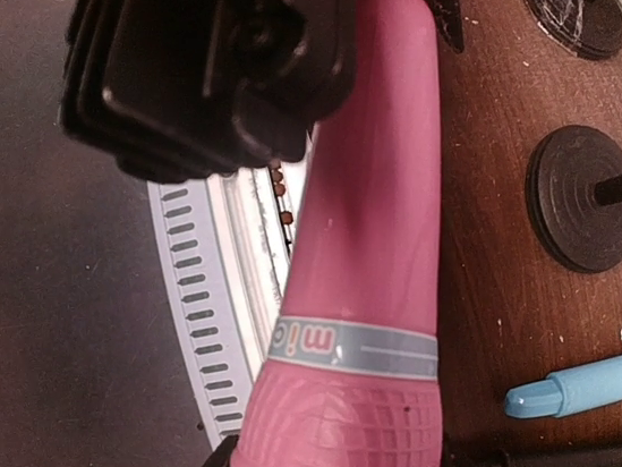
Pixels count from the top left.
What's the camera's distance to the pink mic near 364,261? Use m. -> 0.071m
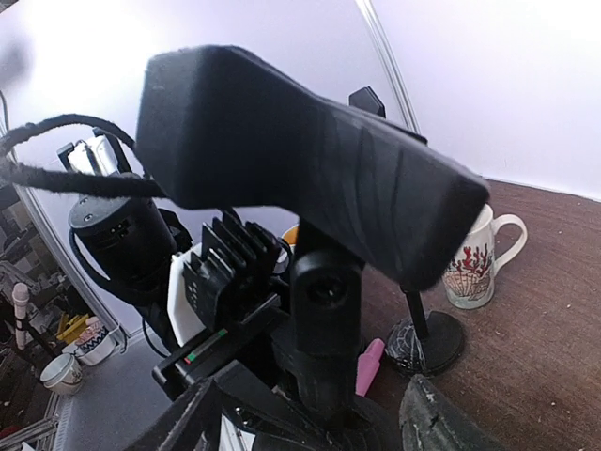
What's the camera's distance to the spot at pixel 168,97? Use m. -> 0.059m
